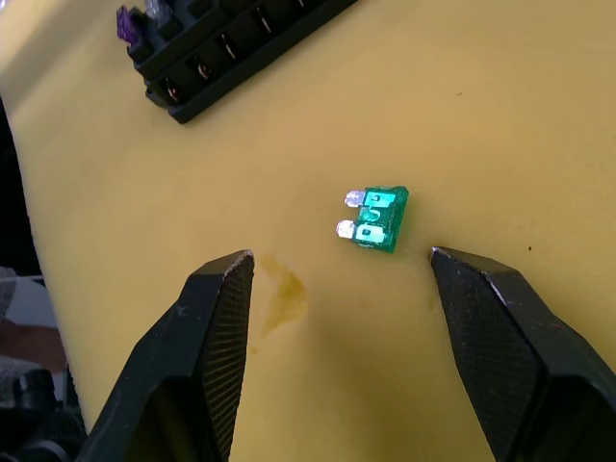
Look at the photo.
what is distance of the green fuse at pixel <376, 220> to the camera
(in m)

0.105 metres

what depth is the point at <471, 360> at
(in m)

0.085 metres

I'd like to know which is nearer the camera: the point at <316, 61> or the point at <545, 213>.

The point at <545, 213>

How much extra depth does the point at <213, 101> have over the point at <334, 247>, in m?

0.049 metres

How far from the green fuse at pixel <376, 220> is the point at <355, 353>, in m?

0.036 metres

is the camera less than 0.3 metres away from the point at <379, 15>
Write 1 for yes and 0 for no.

1

